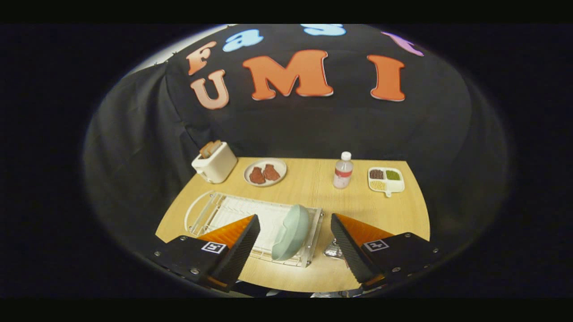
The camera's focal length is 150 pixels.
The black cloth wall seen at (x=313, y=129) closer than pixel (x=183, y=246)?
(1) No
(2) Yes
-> 1
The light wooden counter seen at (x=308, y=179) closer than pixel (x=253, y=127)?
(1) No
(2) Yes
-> 2
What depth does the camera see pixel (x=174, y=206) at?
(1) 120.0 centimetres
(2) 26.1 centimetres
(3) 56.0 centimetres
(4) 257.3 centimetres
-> 3
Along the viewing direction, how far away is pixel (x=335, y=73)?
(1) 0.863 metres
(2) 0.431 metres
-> 2
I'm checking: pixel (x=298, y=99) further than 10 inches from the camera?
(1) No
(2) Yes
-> 2
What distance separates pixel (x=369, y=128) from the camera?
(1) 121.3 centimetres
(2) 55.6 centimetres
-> 2
